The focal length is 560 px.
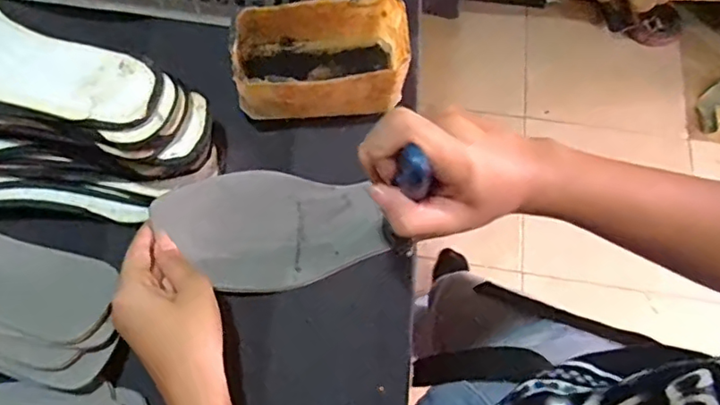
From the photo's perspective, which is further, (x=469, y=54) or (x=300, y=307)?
(x=469, y=54)

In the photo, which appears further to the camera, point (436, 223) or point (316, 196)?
point (316, 196)

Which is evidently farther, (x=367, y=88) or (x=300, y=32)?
(x=300, y=32)

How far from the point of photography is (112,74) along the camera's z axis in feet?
1.161

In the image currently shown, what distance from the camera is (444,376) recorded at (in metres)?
0.441

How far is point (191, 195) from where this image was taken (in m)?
0.389

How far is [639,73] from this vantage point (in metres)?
1.537

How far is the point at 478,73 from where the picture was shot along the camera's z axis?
1.450 m

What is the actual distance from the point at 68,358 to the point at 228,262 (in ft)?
0.378

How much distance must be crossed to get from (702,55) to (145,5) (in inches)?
60.73

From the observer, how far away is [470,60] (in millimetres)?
1439

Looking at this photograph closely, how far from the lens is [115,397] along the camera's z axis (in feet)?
1.116

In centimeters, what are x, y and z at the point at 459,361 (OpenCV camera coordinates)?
(7.3, 12.0, 43.8)

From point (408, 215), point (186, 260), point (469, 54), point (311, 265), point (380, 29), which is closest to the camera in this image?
point (408, 215)

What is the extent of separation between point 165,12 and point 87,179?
0.164 m

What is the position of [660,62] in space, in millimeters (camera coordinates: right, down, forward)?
(787, -374, 1553)

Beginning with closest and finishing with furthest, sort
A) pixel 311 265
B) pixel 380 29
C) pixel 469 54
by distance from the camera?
pixel 311 265 < pixel 380 29 < pixel 469 54

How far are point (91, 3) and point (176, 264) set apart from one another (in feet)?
0.857

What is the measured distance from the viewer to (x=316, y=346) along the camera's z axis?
15.10 inches

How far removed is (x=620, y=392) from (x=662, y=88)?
4.825ft

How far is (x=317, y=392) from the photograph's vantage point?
0.376 m

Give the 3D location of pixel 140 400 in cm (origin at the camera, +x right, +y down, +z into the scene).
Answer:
(-14.1, 12.7, 35.1)

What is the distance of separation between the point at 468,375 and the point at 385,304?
3.41 inches
